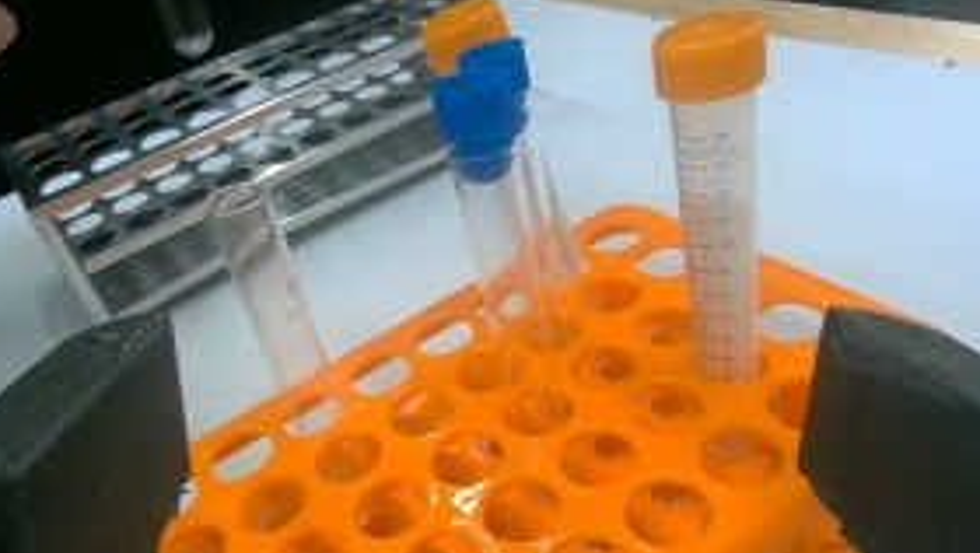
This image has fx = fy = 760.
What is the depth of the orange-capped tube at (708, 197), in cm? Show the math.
Actual span ≈ 8.3 cm
Endpoints: (708, 15), (708, 376)
Apparent span = 376 - 15 = 361 px
Depth = focal length · actual span / apparent span = 760 · 8.3 / 361 = 17.5 cm
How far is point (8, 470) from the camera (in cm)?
6.5
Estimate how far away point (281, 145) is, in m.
0.381
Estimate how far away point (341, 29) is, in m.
0.418
